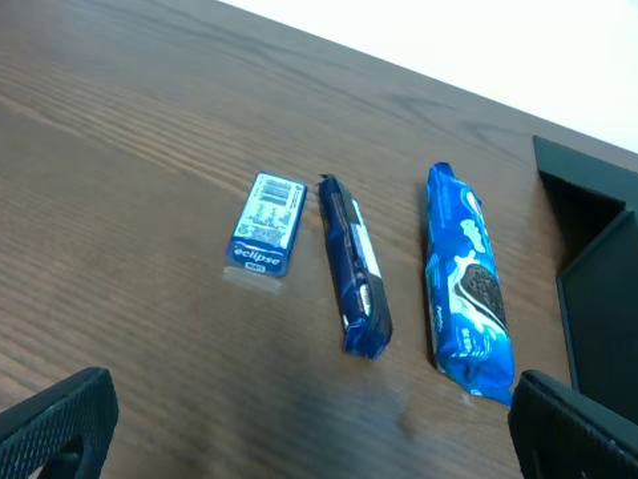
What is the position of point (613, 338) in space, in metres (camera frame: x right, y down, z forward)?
(0.182, 0.061, 0.269)

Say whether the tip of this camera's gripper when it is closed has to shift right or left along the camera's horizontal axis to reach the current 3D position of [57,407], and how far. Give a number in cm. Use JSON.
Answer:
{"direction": "left", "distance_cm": 4.3}

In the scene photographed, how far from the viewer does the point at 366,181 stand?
380mm

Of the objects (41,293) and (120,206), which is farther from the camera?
(120,206)

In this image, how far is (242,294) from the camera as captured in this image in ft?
0.88

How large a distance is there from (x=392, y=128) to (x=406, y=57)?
177 mm

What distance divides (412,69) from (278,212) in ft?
1.24

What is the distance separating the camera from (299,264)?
0.30 m

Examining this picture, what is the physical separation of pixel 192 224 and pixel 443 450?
20.9 cm

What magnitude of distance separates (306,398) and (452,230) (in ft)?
0.50

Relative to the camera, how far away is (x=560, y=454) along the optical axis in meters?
0.08

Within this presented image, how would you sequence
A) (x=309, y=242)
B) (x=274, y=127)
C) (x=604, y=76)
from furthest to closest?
(x=604, y=76) → (x=274, y=127) → (x=309, y=242)

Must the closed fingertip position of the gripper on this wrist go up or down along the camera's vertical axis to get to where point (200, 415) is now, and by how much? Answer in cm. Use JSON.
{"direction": "down", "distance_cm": 5.4}

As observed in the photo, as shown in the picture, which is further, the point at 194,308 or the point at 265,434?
the point at 194,308

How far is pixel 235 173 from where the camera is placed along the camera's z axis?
345 mm

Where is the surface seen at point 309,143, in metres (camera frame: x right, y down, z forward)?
(-0.010, -0.089, 0.399)

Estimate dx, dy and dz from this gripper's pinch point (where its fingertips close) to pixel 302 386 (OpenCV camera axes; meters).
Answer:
(-0.006, 0.047, 0.143)

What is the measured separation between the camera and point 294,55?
0.52 meters

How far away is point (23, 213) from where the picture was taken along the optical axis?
270mm

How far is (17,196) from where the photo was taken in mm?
278

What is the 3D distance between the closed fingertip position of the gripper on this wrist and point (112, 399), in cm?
4.4

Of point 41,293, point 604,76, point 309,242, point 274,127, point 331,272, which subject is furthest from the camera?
point 604,76

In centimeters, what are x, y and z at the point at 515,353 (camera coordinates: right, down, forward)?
(13.1, 7.6, 29.0)

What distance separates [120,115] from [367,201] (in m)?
0.22

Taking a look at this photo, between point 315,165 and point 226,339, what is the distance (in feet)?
0.61

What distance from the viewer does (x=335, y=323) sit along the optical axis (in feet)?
0.89

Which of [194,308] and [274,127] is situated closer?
[194,308]
